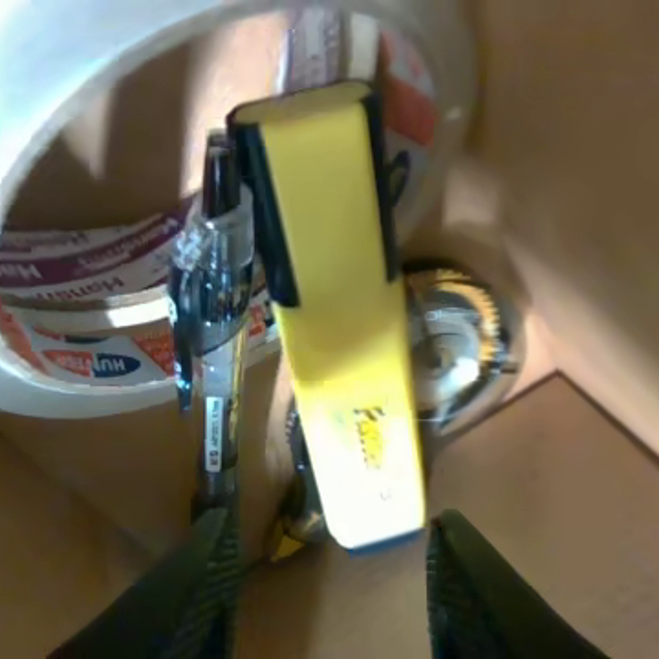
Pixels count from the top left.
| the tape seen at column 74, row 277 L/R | left |
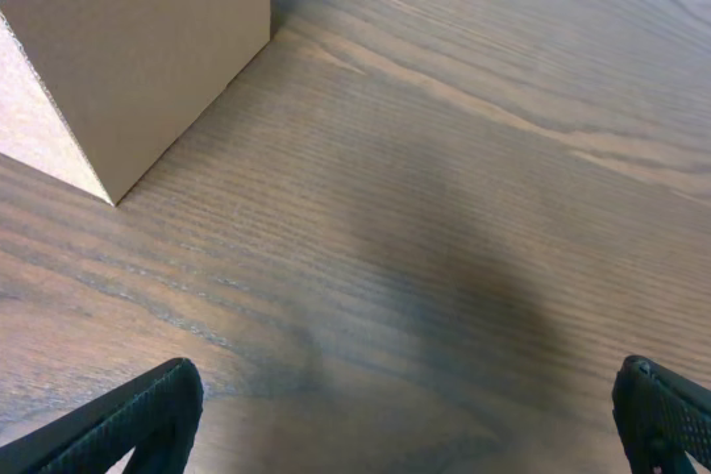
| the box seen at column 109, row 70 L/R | left |
